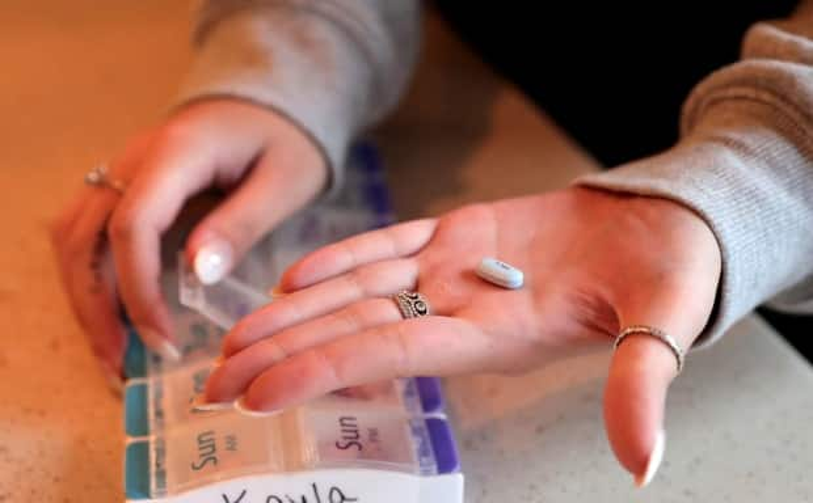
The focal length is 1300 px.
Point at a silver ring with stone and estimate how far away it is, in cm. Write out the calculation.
Position in the image: (656, 335)
Endpoints: (622, 330), (685, 355)
Span in pixels = √((685 - 622)² + (355 - 330)²) = 68 px
True span ≈ 2.0 cm
Depth = focal length · true span / span in pixels = 1300 · 2.0 / 68 = 38.2 cm
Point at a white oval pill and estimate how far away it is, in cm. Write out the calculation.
Position in the image: (500, 273)
Endpoints: (477, 266), (522, 280)
Span in pixels = √((522 - 477)² + (280 - 266)²) = 47 px
True span ≈ 1.6 cm
Depth = focal length · true span / span in pixels = 1300 · 1.6 / 47 = 44.3 cm
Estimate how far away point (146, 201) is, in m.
0.488
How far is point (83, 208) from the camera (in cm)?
52.3
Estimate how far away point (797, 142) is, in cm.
44.7
